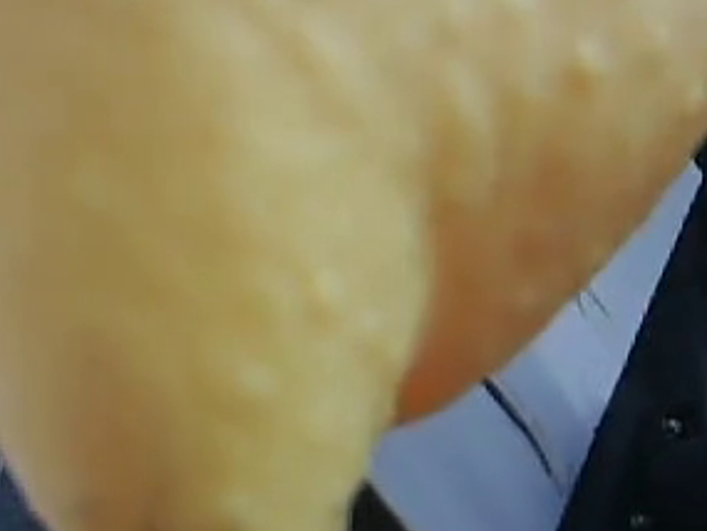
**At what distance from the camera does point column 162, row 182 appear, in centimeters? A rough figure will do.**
The camera is 7 centimeters from point column 162, row 182.

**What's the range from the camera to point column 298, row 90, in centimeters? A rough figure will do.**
Around 8 centimeters.

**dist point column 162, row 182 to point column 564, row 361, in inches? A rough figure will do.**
My estimate is 23 inches.

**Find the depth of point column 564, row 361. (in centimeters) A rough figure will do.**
Approximately 65 centimeters.

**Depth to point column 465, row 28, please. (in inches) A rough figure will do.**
3 inches, roughly.

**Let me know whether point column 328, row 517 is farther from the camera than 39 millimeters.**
yes

